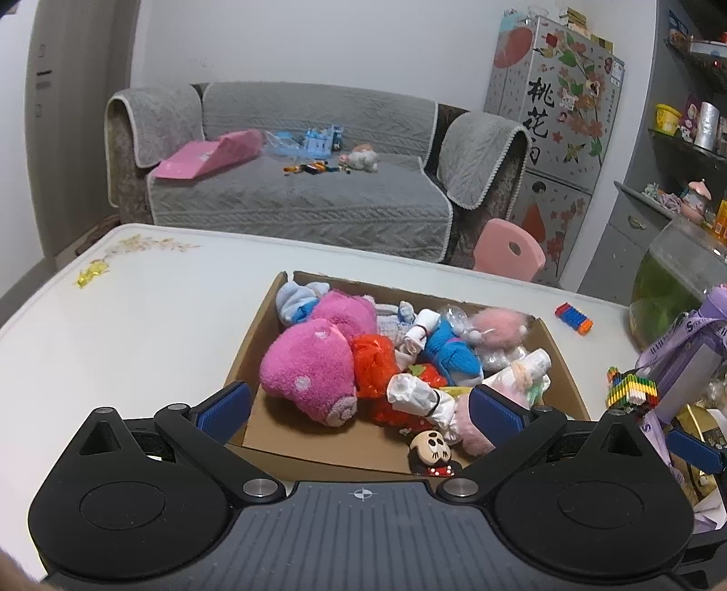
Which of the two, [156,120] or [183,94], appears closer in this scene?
[156,120]

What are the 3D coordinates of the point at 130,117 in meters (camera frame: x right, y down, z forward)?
(-0.842, -0.700, 0.872)

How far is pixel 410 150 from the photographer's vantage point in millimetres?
1483

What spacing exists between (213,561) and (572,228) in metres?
1.715

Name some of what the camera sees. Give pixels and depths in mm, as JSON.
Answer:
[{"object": "white table", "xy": [136, 318], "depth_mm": 348}, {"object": "big pink plush", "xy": [309, 368], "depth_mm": 252}, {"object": "shallow cardboard box", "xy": [254, 327], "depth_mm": 299}]

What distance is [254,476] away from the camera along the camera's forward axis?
64mm

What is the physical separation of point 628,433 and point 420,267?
1.634 ft

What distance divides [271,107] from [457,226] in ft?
3.436

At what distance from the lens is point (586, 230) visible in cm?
131.4

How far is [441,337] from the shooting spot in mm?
334

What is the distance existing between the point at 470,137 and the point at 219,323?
109.2 centimetres

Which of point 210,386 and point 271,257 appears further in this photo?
point 271,257

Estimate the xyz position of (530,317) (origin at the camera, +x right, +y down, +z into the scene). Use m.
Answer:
(0.214, 0.009, 0.398)

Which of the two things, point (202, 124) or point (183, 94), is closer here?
point (183, 94)

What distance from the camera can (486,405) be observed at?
119 millimetres

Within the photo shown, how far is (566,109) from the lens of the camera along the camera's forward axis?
3.407 ft

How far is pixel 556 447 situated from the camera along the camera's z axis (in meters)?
0.078

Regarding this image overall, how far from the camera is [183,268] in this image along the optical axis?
17.55 inches
